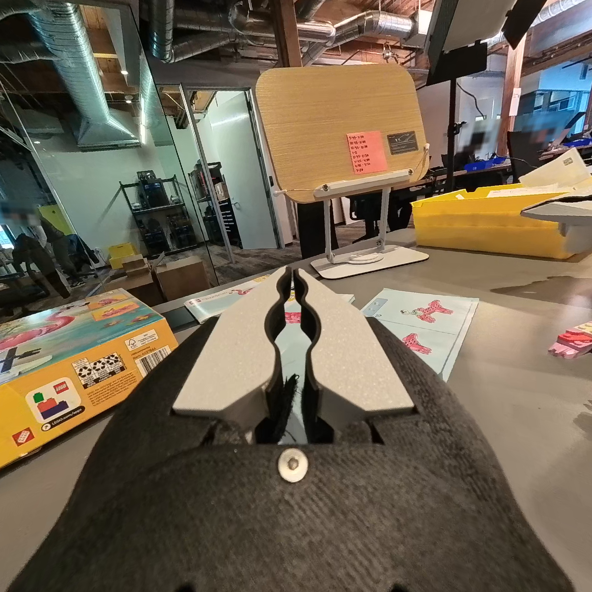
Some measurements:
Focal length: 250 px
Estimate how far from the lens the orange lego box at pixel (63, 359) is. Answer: 22.4 centimeters.
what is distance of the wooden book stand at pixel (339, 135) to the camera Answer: 47.4 centimeters.
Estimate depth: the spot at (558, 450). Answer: 14.8 centimeters.
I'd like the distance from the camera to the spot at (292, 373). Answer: 22.5 centimeters.
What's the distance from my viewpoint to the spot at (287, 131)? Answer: 44.6 centimeters.
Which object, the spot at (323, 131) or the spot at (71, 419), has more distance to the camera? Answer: The spot at (323, 131).
